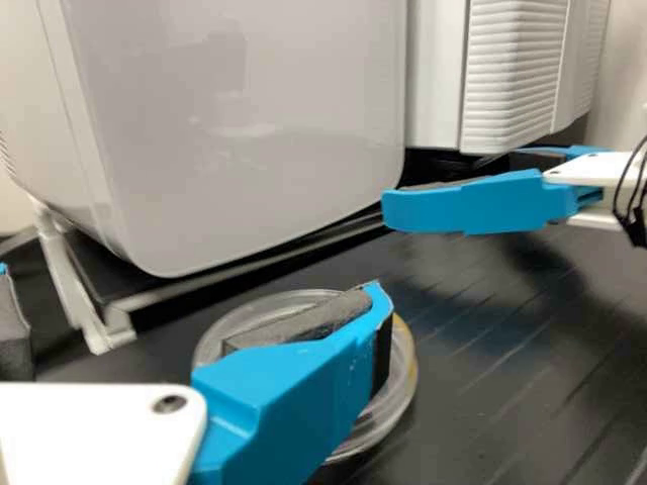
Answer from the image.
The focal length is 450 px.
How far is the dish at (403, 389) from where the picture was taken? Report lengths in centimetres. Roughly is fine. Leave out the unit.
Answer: 18
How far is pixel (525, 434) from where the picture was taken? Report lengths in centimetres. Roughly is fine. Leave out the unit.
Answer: 16
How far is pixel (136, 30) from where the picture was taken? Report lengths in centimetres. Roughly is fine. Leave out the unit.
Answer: 23
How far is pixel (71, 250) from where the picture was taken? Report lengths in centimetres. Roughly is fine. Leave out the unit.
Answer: 35
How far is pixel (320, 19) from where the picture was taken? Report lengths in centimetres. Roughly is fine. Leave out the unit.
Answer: 30
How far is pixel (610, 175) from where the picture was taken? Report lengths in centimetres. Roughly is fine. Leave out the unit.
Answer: 23
